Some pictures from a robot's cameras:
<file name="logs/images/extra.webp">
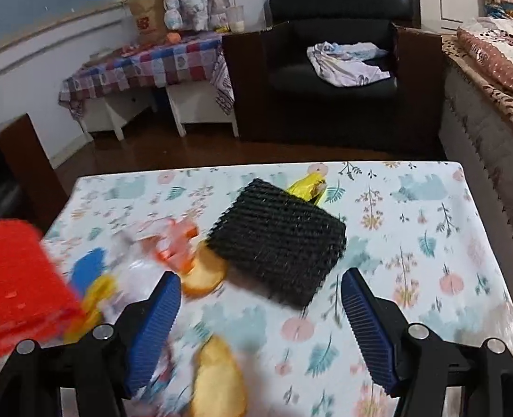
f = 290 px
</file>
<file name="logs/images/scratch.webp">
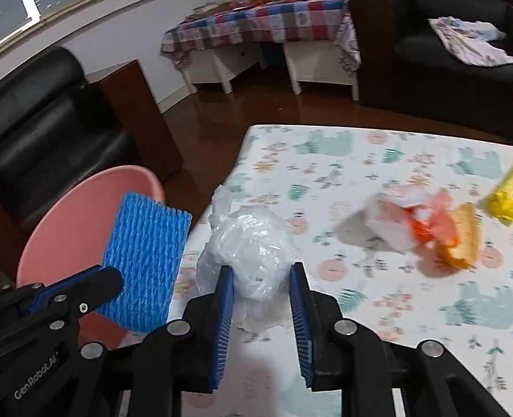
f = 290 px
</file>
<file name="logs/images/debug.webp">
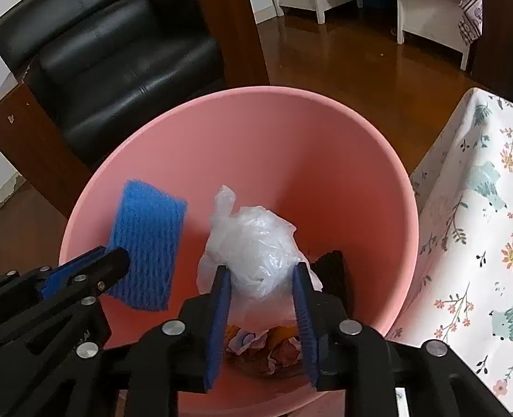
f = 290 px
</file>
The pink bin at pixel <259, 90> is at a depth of 211 millimeters.
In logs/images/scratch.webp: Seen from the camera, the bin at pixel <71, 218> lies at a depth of 366 millimeters.
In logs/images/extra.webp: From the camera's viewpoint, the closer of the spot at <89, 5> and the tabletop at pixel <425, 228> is the tabletop at pixel <425, 228>.
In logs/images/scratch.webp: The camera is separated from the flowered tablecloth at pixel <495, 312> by 151 millimeters.
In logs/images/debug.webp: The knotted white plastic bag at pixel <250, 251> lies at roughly 121 millimeters from the camera.
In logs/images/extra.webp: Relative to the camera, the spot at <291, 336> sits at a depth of 192 millimeters.
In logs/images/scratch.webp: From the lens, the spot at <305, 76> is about 1436 millimeters away.
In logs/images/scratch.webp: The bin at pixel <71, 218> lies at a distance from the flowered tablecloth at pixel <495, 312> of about 502 millimeters.
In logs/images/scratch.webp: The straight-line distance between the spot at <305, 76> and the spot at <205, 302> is 1558 millimeters.
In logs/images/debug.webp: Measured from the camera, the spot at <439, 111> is 867 millimeters away.
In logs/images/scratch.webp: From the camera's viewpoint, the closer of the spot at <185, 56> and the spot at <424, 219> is the spot at <424, 219>.
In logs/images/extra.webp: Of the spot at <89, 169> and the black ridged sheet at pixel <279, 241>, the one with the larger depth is the spot at <89, 169>.
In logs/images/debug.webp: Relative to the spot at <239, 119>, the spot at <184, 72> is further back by 557 millimeters.
